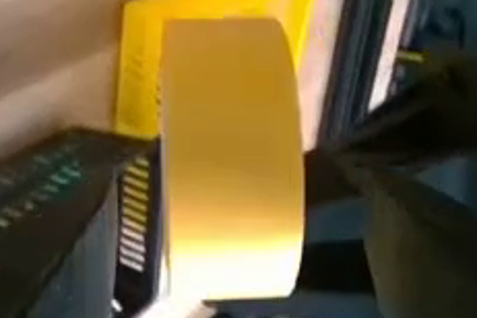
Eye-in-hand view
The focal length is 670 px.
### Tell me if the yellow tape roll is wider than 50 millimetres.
no

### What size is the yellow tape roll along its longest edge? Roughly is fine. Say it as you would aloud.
fifty-five millimetres

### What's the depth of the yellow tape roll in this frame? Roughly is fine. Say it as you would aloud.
one hundred twenty-three millimetres

